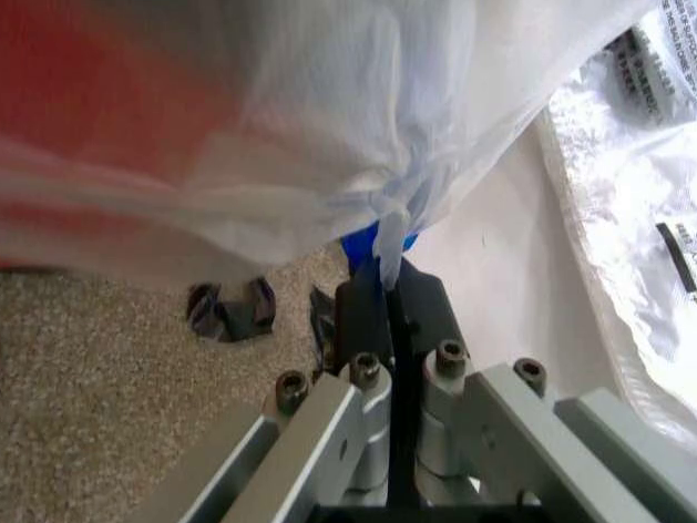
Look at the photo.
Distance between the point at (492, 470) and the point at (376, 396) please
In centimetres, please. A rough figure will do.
Roughly 3 centimetres.
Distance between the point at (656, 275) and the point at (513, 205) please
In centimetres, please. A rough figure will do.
Roughly 12 centimetres.
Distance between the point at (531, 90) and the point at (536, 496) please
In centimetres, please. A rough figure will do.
Roughly 10 centimetres.
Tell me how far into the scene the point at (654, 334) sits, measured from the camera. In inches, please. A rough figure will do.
Roughly 7 inches.
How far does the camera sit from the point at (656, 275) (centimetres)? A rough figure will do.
Roughly 18 centimetres.
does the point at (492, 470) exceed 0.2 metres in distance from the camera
No.
